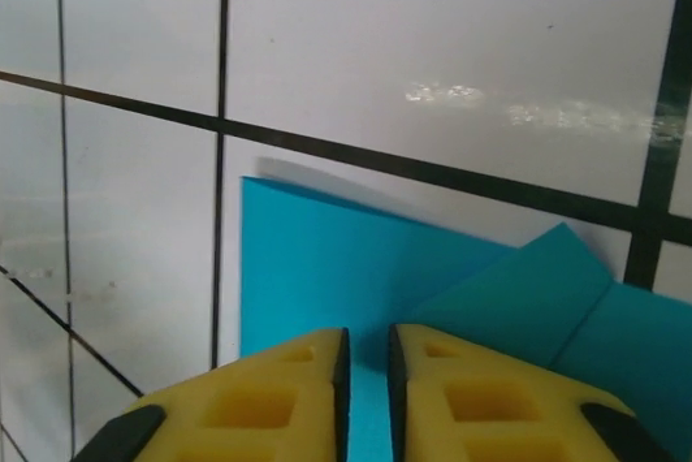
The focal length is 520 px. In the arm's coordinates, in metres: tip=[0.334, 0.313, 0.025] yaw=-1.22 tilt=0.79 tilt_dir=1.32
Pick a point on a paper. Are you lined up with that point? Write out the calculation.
Paper: pixel (333, 263)
Going straight down, the gripper lands at: (391, 341)
Offset right in the image ≈ -0.014 m
Offset up in the image ≈ 0.014 m
Image right, in the arm's axes = (cos(yaw), sin(yaw)) = (cos(-1.22), sin(-1.22)) = (0.344, -0.939)
Image up, in the arm's axes = (-sin(yaw), cos(yaw)) = (0.939, 0.344)
Move = offset right × image right + offset up × image up = -0.014 × (0.344, -0.939) + 0.014 × (0.939, 0.344) = (0.008, 0.018) m
New position = tip + move = (0.334, 0.313) + (0.008, 0.018) = (0.342, 0.331) m
Distance to move = √(0.008² + 0.018²) = 0.01970 m
Lined up (within 0.02 m)? 0.01970 < 0.02, so yes
